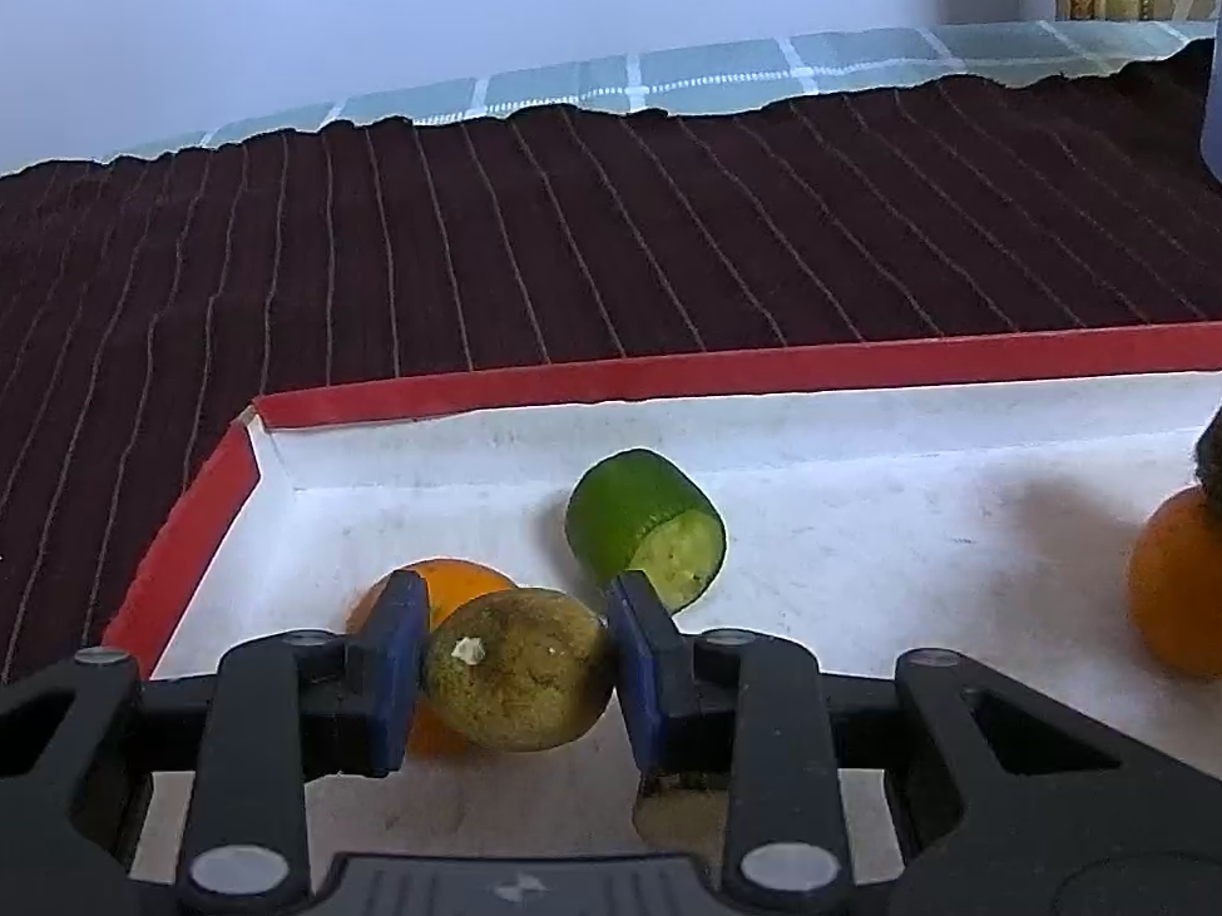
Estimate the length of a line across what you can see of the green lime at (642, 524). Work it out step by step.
Physical span ≈ 3.6 cm
Edge pixels: (571, 497), (723, 555)
Span in the image = √((723 - 571)² + (555 - 497)²) = 163 px
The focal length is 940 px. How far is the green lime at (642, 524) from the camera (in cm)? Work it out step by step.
Depth = focal length · physical span / span in the image = 940 · 3.6 / 163 = 20.8 cm
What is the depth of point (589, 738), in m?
0.185
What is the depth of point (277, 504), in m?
0.248
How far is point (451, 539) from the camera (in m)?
0.238
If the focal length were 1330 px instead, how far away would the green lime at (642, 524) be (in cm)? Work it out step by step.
Depth = focal length · physical span / span in the image = 1330 · 3.6 / 163 = 29.4 cm
